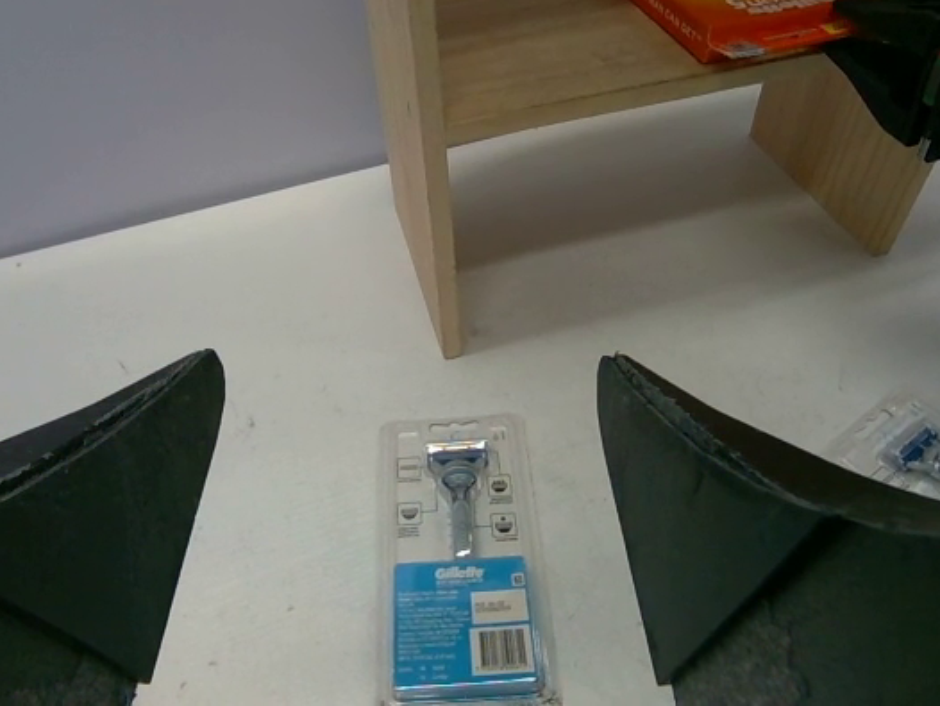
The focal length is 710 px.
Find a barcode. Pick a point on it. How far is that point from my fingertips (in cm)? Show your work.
Where the fingertips would meet: at (412, 366), depth ≈ 14.9 cm
Barcode: at (501, 651), depth ≈ 38.5 cm
Forward = object depth - fingertip depth = 38.5 - 14.9 = 23.6 cm
Right of the fingertips ≈ 4.1 cm
Down from the fingertips ≈ 18.4 cm
Total distance = √(forward² + right² + down²) = √(23.6² + 4.1² + 18.4²) = 30.2 cm
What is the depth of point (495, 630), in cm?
39.3
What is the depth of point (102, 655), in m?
0.096
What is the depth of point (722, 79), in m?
0.431
